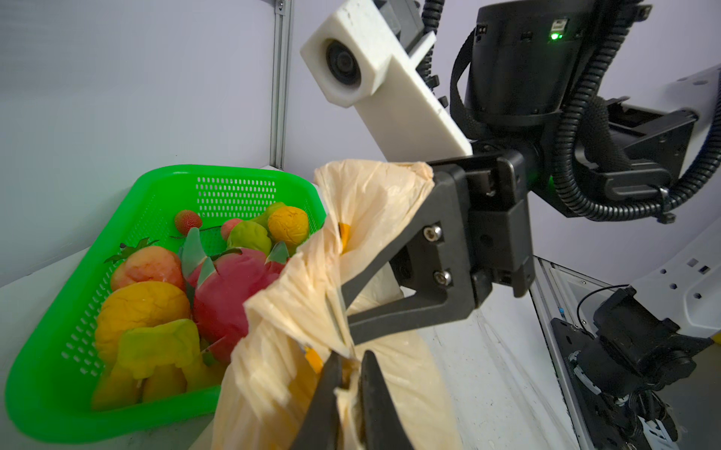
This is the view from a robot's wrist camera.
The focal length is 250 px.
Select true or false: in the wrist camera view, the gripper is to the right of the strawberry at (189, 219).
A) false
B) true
B
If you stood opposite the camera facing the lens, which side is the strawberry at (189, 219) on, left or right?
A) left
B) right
B
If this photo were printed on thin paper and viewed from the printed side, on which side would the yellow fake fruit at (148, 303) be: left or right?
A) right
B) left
B
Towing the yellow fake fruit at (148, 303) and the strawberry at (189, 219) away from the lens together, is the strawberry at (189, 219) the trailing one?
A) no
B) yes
A
